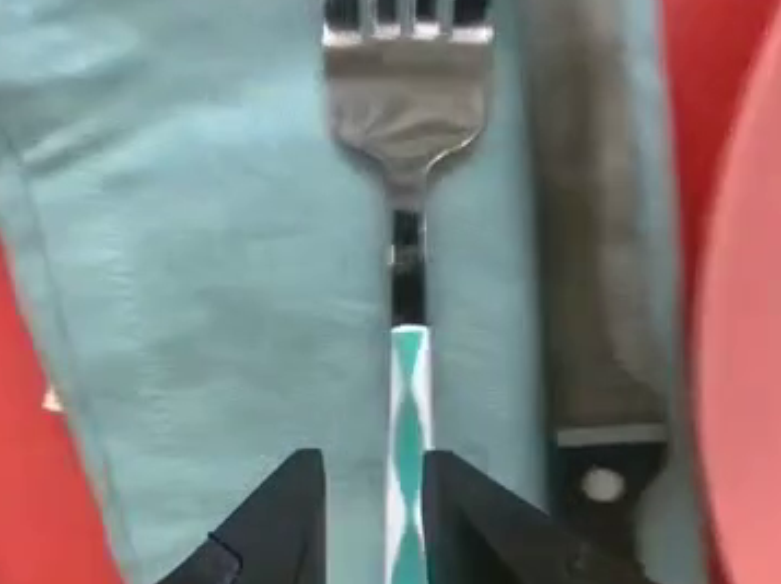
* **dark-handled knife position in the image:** 587,250
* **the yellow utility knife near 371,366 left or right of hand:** No yellow utility knife in this image
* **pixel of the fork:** 405,97
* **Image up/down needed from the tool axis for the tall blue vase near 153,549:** No tall blue vase visible
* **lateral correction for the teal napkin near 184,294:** Left
